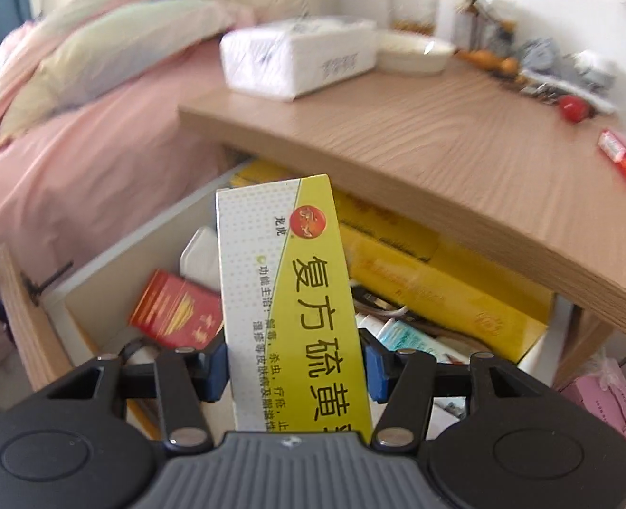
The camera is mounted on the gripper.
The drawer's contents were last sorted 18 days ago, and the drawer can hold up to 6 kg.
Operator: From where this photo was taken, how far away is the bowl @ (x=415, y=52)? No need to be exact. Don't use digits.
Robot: thirteen inches
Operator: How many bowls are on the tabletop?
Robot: There is one bowl.
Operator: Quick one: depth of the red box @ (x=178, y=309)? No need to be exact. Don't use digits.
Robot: eleven inches
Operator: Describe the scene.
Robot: A black gripper holds a yellow and white box with Chinese writing above an open drawer filled with assorted items. A wooden tabletop above the drawer holds a white package, a bowl and some small objects. A bed with pink bedding is on the left.
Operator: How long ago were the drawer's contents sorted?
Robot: 18 days ago
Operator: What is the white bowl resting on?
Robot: The wooden tabletop
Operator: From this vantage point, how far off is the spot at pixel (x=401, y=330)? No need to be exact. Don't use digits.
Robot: ten inches
